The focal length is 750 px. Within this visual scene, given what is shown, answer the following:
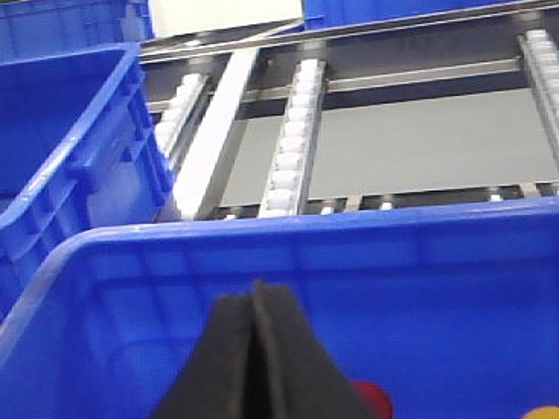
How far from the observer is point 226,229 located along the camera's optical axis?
1.422ft

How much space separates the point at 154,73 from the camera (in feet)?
3.648

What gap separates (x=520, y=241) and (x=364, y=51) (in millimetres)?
701

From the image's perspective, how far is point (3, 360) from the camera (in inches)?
14.76

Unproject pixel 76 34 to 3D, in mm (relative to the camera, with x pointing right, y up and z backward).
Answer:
(-505, 436, -1822)

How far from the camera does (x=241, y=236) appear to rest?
1.411 feet

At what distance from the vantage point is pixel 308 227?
16.59 inches

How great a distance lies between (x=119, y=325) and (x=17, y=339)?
97 mm

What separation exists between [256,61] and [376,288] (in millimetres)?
669

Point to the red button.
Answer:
(370,398)

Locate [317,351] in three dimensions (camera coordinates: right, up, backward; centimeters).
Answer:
(0.5, -1.7, -9.6)

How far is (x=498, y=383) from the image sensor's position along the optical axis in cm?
46.7

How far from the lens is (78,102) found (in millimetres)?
775

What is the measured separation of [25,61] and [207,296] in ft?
1.397

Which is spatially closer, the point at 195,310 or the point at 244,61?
the point at 195,310

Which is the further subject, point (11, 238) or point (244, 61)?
point (244, 61)

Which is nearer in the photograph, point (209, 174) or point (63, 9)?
point (209, 174)

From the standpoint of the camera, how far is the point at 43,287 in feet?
1.383
